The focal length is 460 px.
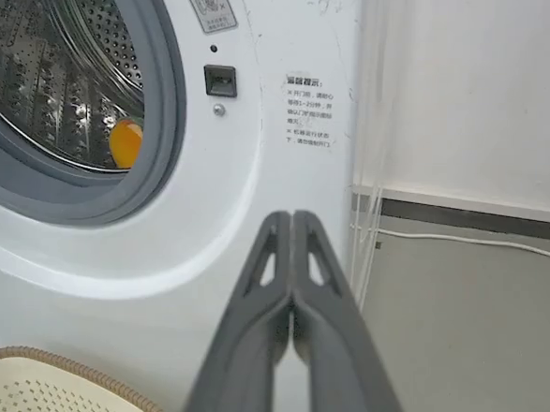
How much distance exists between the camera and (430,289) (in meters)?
0.800

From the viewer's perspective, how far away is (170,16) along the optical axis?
0.304 meters

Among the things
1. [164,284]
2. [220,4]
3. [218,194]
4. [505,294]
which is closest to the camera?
[220,4]

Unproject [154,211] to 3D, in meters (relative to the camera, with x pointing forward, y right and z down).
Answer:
(0.414, -0.109, 0.004)

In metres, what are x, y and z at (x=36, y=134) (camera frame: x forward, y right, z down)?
(0.555, -0.290, -0.087)

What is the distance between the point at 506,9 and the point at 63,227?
679 millimetres

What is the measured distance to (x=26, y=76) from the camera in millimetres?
572

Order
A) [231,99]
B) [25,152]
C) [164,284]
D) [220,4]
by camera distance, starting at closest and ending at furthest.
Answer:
[220,4]
[231,99]
[164,284]
[25,152]

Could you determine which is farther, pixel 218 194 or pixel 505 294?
pixel 505 294

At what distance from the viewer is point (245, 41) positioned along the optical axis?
29.6 centimetres

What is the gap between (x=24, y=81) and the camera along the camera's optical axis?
0.569 m

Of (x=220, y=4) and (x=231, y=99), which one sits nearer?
(x=220, y=4)

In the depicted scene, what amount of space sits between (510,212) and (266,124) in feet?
2.330

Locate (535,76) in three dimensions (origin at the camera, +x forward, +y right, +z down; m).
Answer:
(0.714, 0.412, -0.206)

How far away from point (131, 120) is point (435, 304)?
56.3 centimetres

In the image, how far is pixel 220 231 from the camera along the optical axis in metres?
0.394

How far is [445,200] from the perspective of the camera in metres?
0.887

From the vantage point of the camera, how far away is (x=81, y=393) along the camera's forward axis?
53.2 cm

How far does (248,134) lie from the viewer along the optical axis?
33.3 cm

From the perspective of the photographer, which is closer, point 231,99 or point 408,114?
point 231,99

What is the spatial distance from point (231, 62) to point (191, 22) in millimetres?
37

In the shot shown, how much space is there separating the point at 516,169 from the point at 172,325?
662mm

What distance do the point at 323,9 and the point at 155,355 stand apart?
16.29 inches
